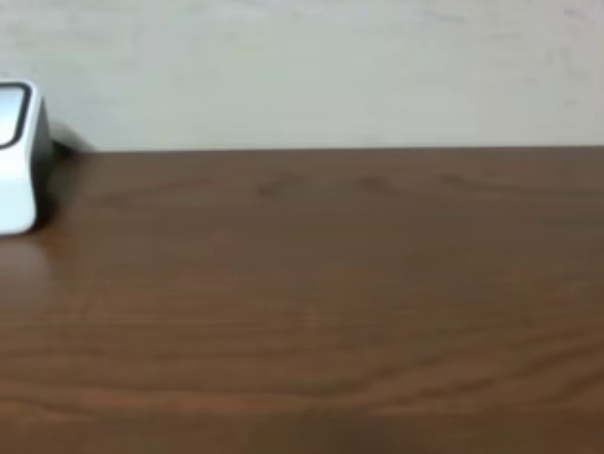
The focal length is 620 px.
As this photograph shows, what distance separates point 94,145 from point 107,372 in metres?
0.33

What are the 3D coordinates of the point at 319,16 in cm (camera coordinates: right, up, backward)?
(1.5, 18.9, -56.1)

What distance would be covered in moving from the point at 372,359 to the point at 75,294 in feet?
0.65

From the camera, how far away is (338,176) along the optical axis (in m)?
0.57

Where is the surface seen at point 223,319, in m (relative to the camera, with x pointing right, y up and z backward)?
(-0.049, -0.058, -0.382)

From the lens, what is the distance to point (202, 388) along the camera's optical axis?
33.1 cm

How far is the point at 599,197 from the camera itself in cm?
53.2

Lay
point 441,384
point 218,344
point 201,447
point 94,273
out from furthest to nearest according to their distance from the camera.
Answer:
1. point 94,273
2. point 218,344
3. point 441,384
4. point 201,447

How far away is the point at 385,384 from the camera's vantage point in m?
0.34

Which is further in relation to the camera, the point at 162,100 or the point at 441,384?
the point at 162,100

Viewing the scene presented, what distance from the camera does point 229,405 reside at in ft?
1.05

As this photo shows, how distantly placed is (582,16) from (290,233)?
1.129ft

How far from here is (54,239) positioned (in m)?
0.46

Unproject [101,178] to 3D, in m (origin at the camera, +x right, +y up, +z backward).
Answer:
(-0.183, 0.044, -0.560)

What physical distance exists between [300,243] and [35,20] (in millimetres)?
319

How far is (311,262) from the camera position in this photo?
0.44 metres

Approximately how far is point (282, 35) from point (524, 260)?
11.48 inches

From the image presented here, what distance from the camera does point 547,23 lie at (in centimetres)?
57.6

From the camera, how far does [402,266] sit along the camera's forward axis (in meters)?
0.44

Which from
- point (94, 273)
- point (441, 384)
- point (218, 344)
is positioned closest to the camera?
point (441, 384)

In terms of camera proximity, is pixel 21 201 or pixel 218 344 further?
pixel 21 201

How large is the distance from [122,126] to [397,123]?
0.881ft

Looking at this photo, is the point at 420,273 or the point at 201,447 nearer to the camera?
the point at 201,447
